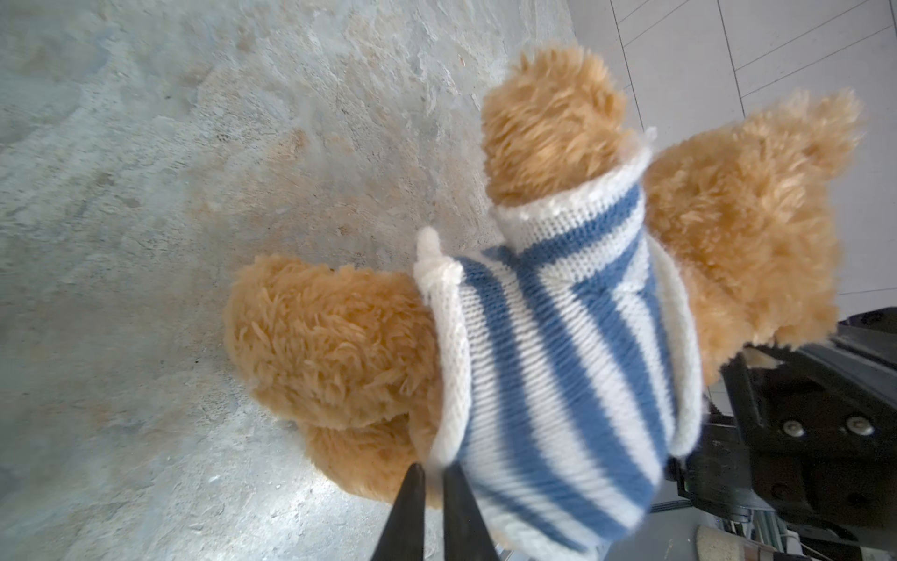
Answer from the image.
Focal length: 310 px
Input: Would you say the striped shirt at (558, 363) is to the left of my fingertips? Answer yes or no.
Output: No.
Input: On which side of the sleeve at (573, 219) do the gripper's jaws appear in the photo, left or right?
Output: Left.
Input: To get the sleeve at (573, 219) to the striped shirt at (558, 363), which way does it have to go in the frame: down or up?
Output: Down.
